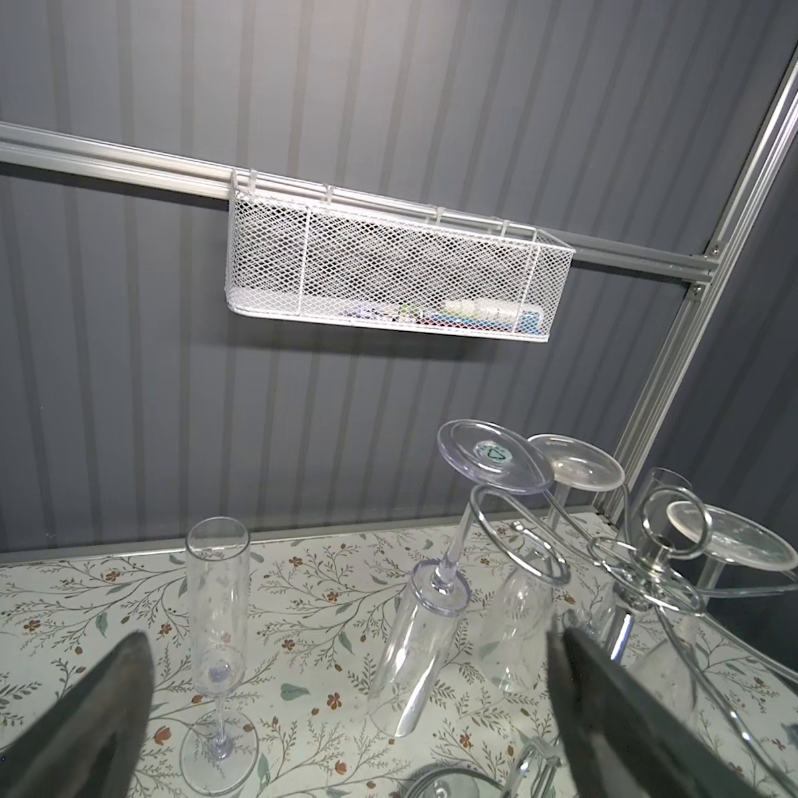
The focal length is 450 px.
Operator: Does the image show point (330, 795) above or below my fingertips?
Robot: below
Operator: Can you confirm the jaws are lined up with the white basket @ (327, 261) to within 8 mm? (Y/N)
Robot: N
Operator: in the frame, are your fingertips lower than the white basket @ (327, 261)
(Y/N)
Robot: Y
